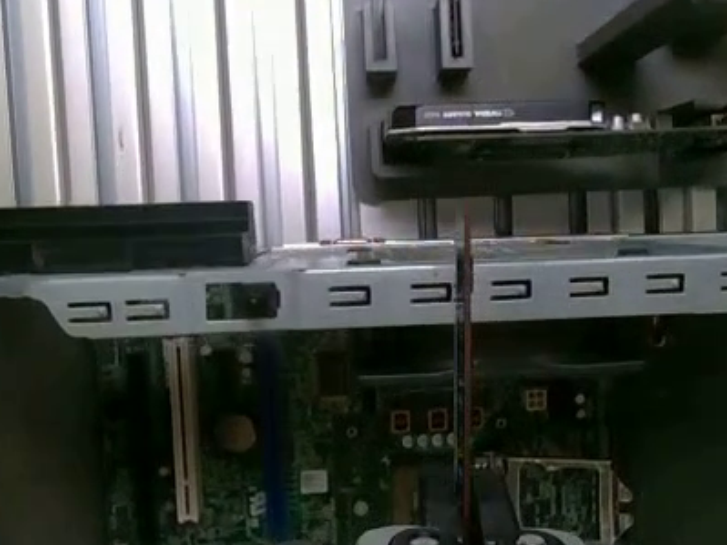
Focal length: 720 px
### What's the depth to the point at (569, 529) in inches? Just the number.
14.2

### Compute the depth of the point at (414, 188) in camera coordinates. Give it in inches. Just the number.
14.0

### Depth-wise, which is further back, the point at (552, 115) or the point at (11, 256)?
point at (552, 115)

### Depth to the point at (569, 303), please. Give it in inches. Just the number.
7.7

